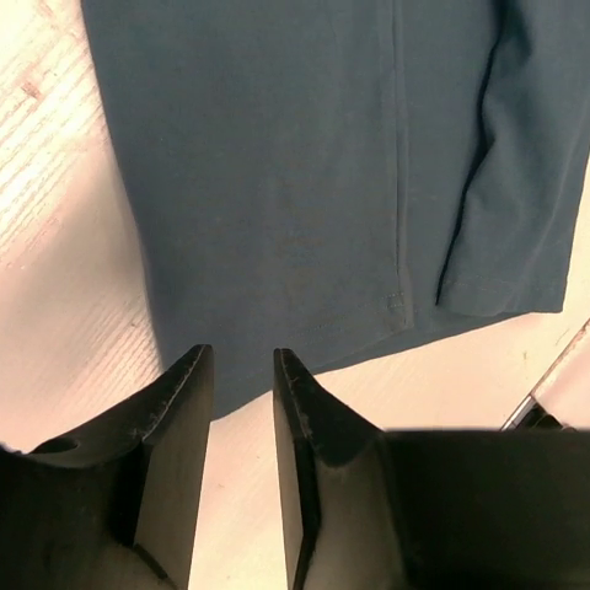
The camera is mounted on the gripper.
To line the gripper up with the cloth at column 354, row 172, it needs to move 51mm right.
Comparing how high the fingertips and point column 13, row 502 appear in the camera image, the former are higher.
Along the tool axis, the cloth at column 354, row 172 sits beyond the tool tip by 115mm.
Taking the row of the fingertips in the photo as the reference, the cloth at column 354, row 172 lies above it.
